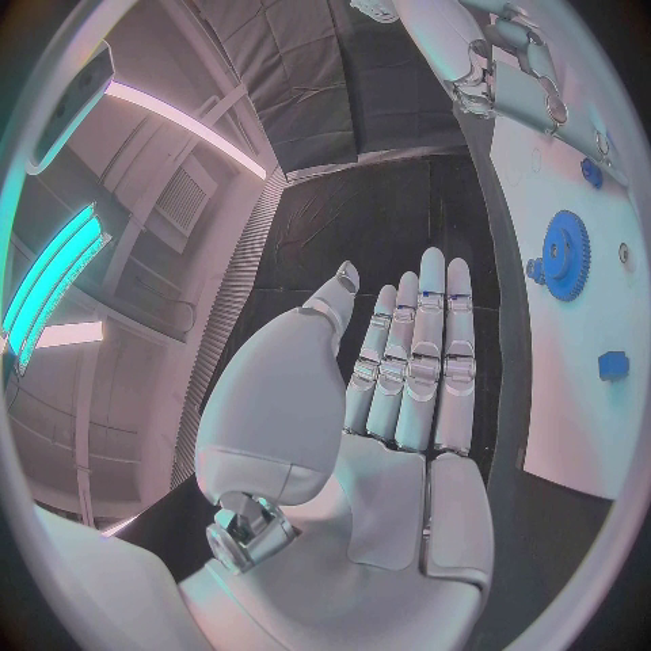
What's the spatial distance between the point at column 366, row 190 and the point at column 297, row 168? Give it in m.
0.6 m.
What is the distance between the camera and the point at column 297, row 168? Give it in m.
1.2 m.
depth from camera for the point at column 422, row 217
Give it in m.
0.7 m.
Nearer to camera: the point at column 456, row 247, or the point at column 366, row 190?
The point at column 456, row 247.
does the point at column 195, row 320 sit further than 3 m away from the lens
Yes or no?
No.
What's the camera's distance to the point at column 191, row 269? Give it in m.
1.4 m.
